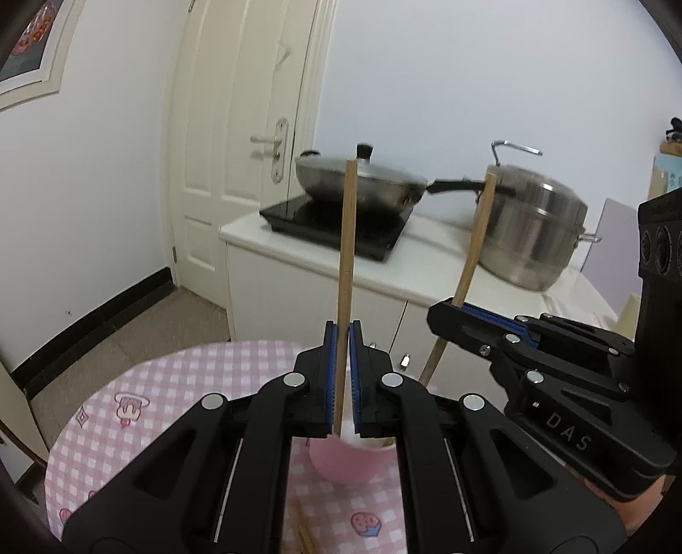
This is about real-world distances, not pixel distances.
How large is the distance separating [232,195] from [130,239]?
73.7cm

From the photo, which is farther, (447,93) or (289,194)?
(289,194)

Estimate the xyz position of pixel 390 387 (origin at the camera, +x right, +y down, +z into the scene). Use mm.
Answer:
(14, 38, 73)

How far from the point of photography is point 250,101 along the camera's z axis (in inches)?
33.78

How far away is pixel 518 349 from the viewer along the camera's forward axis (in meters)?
0.084

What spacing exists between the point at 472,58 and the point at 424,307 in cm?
76.9

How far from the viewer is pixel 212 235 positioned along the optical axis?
47.38 inches

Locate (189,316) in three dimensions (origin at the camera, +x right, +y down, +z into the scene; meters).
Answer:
(-0.862, 0.299, 1.273)

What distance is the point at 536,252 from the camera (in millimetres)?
425

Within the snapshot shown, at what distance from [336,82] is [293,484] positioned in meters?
0.981

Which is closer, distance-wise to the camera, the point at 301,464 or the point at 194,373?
the point at 301,464

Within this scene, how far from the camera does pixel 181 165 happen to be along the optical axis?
3.637ft

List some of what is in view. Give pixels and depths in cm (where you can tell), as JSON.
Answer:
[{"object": "pink cup", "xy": [346, 462], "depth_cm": 15.4}, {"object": "white door", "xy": [239, 141], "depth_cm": 94.7}, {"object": "steel pot", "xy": [529, 225], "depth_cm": 41.8}, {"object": "lidded wok", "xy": [362, 179]}, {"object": "wooden chopstick", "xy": [346, 255]}, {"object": "white counter", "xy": [426, 255], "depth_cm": 54.1}]

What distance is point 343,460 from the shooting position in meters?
0.154

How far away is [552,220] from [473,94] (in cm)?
48.7

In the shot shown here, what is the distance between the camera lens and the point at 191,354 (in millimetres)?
296

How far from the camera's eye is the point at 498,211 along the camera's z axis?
471 mm

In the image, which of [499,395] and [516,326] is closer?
[516,326]
